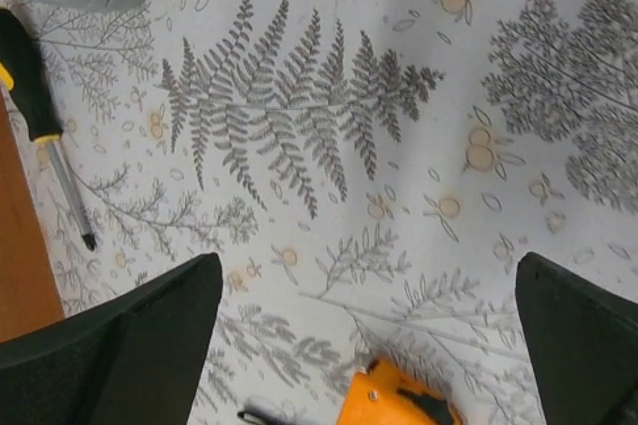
The side offset from the fingertips to the thin metal shaft works out to one hundred ninety-seven millimetres to the left.
The axial distance from the jaws to the thin metal shaft is one hundred forty-seven millimetres.
Measured from the fingertips, the screwdriver is two hundred eighty-three millimetres away.
